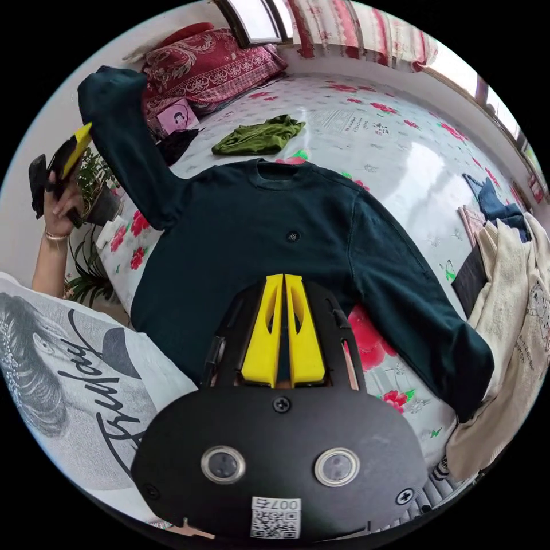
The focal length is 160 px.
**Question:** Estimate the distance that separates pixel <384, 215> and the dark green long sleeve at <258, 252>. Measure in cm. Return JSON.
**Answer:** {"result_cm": 27.6}

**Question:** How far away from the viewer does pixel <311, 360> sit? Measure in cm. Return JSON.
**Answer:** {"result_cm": 6.4}

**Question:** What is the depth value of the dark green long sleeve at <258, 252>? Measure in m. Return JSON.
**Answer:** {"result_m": 0.310}

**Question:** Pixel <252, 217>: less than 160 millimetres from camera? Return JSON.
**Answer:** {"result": false}

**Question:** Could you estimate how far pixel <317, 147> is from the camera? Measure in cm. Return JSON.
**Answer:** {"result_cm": 36.7}

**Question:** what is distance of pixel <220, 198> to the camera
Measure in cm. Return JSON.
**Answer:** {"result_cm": 36.7}

